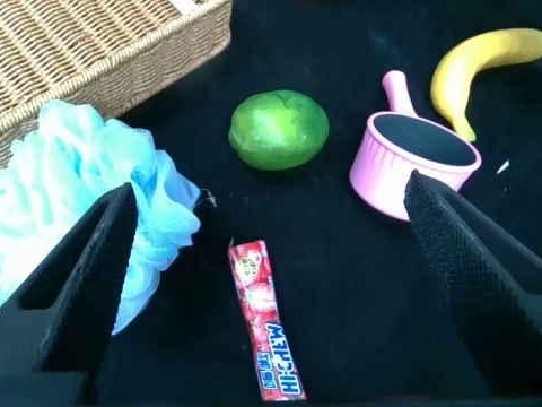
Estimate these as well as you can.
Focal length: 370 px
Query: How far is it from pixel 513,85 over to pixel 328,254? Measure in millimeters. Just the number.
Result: 296
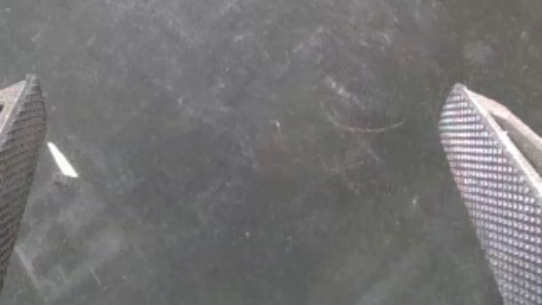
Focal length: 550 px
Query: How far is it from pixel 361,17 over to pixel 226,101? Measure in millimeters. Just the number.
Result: 77
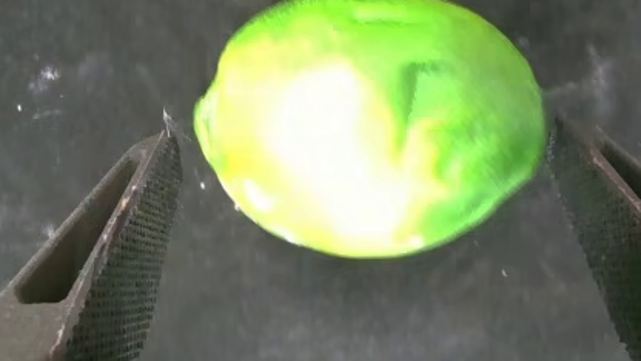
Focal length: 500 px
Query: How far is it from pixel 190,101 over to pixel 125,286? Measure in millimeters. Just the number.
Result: 73
